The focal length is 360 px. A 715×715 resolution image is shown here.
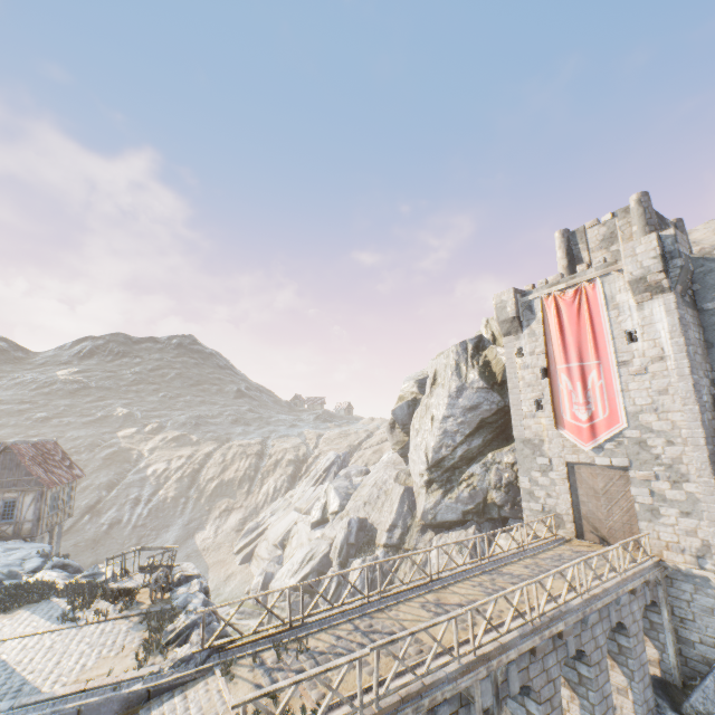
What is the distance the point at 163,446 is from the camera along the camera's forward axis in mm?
67250

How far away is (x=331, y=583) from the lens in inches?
1128

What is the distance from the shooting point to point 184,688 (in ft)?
29.6

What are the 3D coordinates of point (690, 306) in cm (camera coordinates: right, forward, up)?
(1619, 1736, 247)

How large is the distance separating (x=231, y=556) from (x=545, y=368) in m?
38.9

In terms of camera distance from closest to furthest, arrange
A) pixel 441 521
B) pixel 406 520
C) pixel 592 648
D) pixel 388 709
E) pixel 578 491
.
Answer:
pixel 388 709
pixel 592 648
pixel 578 491
pixel 441 521
pixel 406 520

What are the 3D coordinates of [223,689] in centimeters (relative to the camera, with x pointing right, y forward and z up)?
(-325, 870, -808)

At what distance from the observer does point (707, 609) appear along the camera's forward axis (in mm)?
14594

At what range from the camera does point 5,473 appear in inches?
902

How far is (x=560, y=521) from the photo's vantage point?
19750mm

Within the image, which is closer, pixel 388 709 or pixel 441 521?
pixel 388 709

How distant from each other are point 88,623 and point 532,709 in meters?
14.5

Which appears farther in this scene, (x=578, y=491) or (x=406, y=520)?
(x=406, y=520)

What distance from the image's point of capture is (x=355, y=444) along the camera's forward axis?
221ft

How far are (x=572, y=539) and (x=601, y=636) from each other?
6.85 metres

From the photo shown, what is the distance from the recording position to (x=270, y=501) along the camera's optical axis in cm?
5128

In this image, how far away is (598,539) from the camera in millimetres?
18297

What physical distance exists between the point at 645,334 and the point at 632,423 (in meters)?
4.34

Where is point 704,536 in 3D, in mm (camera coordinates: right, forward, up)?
(14403, 14844, -7445)

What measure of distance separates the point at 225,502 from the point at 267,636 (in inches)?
1795

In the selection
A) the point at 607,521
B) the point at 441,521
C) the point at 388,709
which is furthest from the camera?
the point at 441,521

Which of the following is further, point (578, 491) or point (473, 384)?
point (473, 384)

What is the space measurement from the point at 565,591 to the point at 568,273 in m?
20.6
